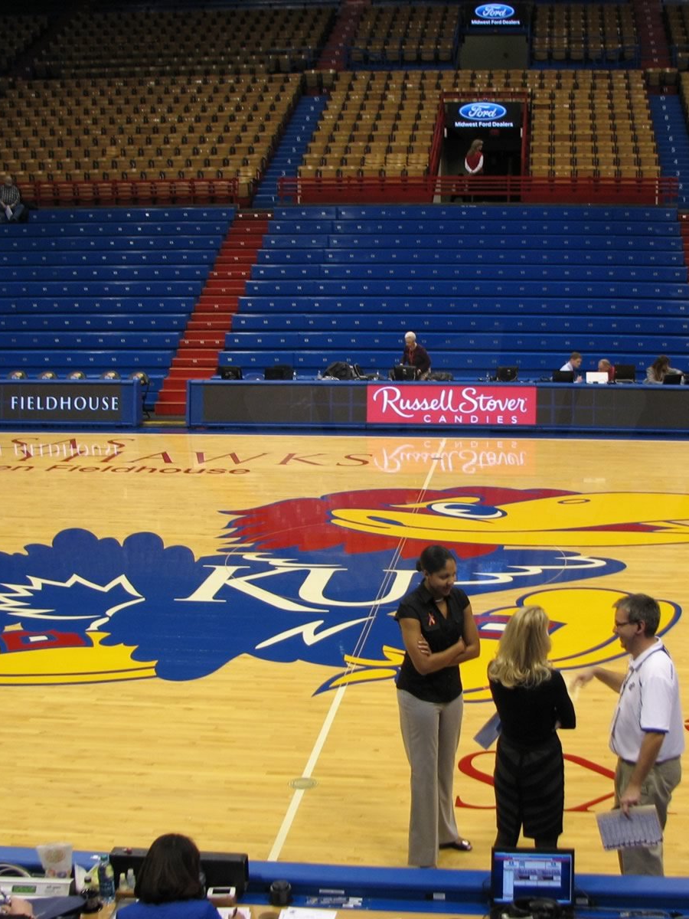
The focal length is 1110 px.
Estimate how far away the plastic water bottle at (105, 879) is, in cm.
434.8
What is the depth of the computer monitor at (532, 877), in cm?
422.3
